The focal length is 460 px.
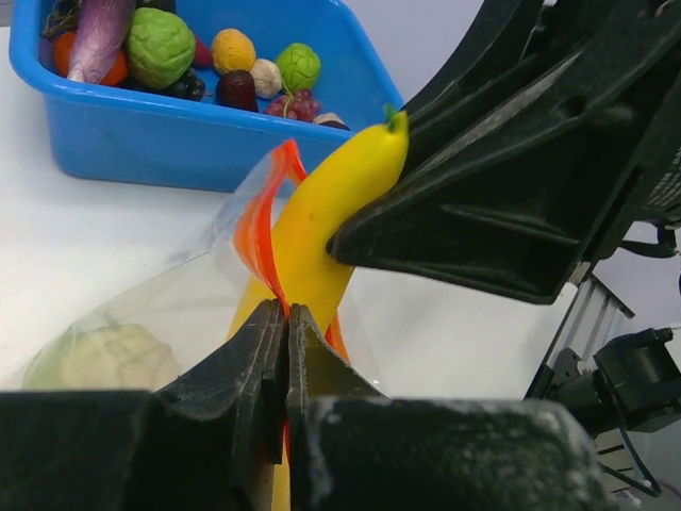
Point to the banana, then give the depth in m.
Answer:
[336, 202], 0.151 m

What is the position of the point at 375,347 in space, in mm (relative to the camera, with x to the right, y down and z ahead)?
(35, 96, 485)

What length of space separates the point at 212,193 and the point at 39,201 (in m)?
0.167

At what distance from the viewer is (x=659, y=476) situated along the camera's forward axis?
0.578 m

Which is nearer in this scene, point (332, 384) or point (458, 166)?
point (332, 384)

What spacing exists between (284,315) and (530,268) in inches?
3.59

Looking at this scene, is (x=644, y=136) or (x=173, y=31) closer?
(x=644, y=136)

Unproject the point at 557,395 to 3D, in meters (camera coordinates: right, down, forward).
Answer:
(0.254, 0.165, 0.561)

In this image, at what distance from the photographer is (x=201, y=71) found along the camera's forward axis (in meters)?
0.599

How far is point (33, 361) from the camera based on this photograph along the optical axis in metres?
0.315

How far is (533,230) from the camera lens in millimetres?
160

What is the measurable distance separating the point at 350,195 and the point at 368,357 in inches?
13.54

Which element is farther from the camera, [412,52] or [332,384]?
[412,52]

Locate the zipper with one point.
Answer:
[254,228]

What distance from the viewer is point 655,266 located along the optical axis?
74.9 centimetres

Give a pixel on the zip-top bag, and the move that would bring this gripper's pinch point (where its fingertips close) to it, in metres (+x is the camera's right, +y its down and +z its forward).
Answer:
(164, 310), offset (-0.130, 0.027, 0.224)

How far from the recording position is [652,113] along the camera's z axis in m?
0.141

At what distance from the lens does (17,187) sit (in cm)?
38.5

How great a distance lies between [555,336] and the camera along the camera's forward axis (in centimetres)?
65.7

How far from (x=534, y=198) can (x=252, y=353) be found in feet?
0.365
